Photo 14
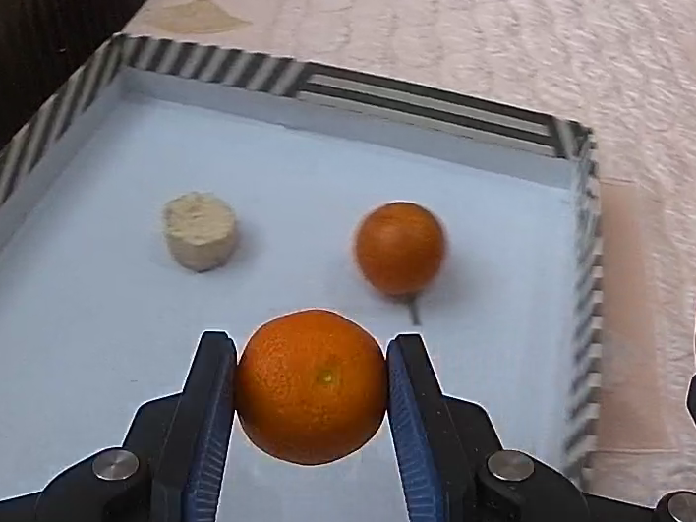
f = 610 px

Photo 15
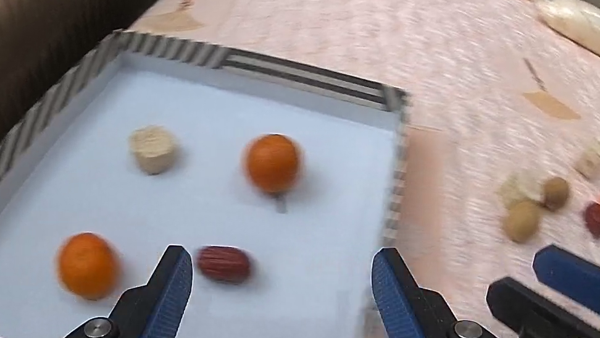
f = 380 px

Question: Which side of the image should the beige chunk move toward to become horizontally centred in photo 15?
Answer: Right.

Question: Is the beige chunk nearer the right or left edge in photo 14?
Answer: Left.

